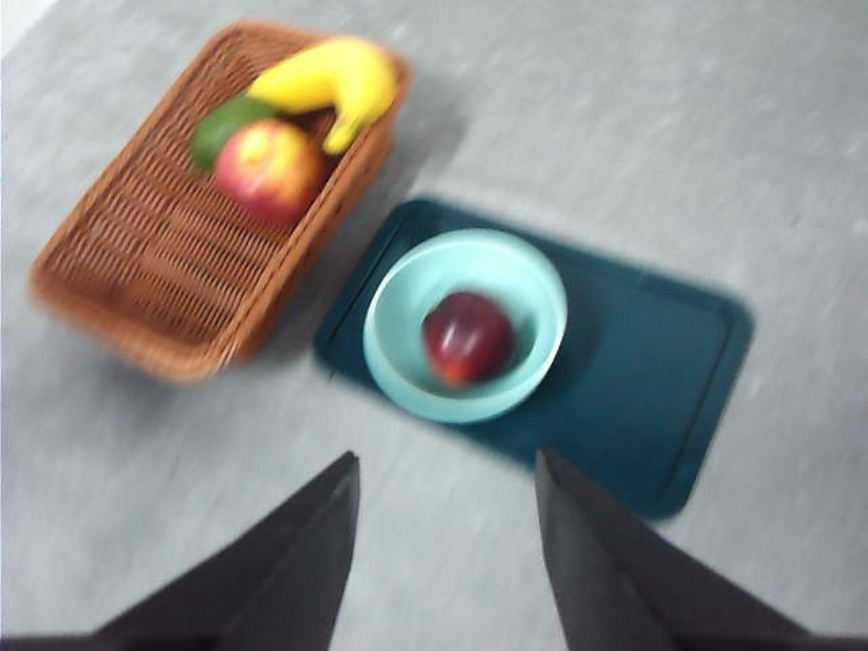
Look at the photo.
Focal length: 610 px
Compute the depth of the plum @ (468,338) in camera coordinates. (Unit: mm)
361mm
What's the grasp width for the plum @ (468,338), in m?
0.055m
